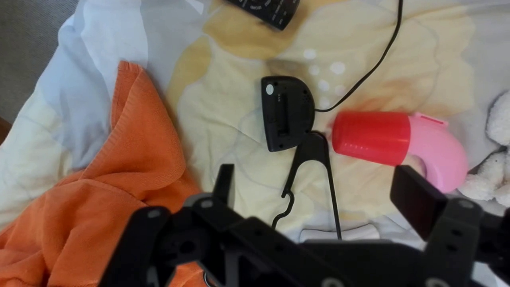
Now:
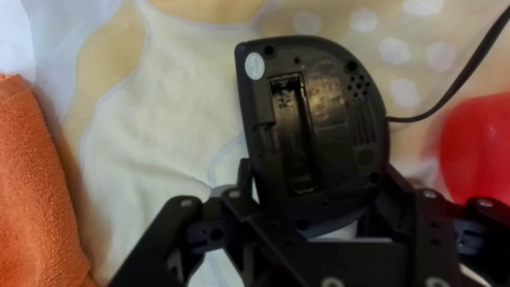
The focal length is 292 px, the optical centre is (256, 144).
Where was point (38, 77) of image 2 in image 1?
[148, 66]
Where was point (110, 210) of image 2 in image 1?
[192, 137]
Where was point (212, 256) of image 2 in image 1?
[238, 158]
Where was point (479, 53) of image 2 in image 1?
[353, 90]
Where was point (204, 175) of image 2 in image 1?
[236, 125]
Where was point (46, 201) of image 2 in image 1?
[170, 134]
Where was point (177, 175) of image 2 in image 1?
[224, 124]
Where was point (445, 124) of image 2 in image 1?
[336, 115]
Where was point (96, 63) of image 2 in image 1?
[185, 67]
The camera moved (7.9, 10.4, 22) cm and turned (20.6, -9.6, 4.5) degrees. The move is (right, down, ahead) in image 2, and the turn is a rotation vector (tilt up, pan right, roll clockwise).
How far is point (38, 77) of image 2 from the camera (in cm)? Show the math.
Match in image 1: (148, 66)
Lens distortion: small
Corrected for the turn = (148, 66) rotated by (-20.6, 9.6, -4.5) degrees = (202, 180)
Parallax in x = 202 − 38 = 164 px
Pixels from centre = 202 − 256 = -54 px
Depth = (focal length × move right − pixels from centre × move ahead) ÷ parallax = (292 × 7.9 − (-54) × 22) ÷ 164 = (2306.8 − (-1188)) ÷ 164 = 3494.8 ÷ 164 = 21.3 cm
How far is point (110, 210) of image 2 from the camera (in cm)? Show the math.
Match in image 1: (192, 137)
Lens distortion: small
Corrected for the turn = (192, 137) rotated by (-20.6, 9.6, -4.5) degrees = (244, 248)
Parallax in x = 244 − 110 = 134 px
Pixels from centre = 244 − 256 = -12 px
Depth = (focal length × move right − pixels from centre × move ahead) ÷ parallax = (292 × 7.9 − (-12) × 22) ÷ 134 = (2306.8 − (-264)) ÷ 134 = 2570.8 ÷ 134 = 19.2 cm
